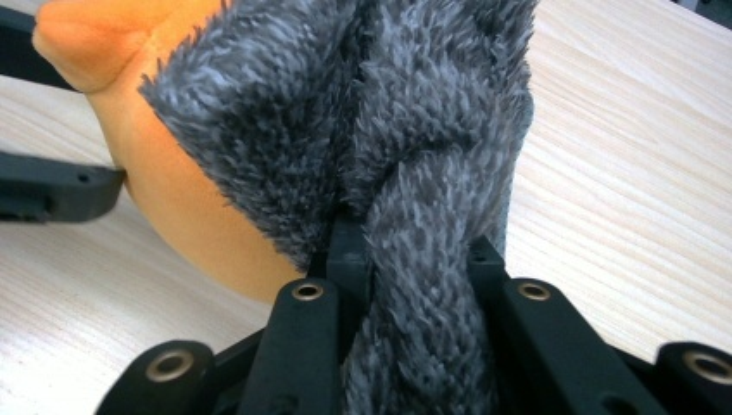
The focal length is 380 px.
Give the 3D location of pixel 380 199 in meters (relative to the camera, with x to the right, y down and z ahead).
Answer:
(0.003, -0.002, 0.080)

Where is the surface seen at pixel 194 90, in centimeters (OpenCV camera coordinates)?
(-3.0, -2.0, 6.5)

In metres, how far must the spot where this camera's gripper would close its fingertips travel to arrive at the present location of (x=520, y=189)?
0.149

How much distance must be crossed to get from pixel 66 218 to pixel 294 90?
3.81 inches

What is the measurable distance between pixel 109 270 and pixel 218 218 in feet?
0.401

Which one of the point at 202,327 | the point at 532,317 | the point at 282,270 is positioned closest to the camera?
the point at 532,317

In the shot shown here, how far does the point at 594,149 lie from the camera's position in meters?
0.254

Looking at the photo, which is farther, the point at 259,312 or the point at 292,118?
the point at 259,312

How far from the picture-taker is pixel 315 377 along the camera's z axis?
0.164ft

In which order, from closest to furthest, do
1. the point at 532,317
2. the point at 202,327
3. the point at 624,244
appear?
the point at 532,317 → the point at 202,327 → the point at 624,244

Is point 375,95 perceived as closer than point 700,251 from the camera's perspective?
Yes

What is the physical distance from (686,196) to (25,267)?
0.383 meters

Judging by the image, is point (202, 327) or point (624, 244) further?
point (624, 244)

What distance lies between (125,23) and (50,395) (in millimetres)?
158

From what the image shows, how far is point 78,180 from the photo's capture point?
0.109 metres

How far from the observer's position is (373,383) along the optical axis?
71 millimetres

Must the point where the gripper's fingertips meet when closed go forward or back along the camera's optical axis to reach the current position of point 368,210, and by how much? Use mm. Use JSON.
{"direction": "back", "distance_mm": 28}

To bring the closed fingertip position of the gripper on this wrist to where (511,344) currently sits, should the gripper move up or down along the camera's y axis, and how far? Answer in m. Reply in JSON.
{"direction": "down", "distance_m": 0.017}

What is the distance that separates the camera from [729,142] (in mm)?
277

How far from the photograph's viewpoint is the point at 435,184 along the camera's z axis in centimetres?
7.6

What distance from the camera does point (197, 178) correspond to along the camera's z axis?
0.090 metres

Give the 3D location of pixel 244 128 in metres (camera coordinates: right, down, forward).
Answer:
(-0.022, -0.014, 0.068)

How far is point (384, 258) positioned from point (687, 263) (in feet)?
0.820

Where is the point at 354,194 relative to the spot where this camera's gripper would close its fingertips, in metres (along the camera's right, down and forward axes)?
(-0.011, -0.009, -0.027)

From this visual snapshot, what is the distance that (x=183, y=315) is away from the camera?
174 millimetres

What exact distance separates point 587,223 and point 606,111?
0.097 metres

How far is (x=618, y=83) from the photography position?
0.284 meters
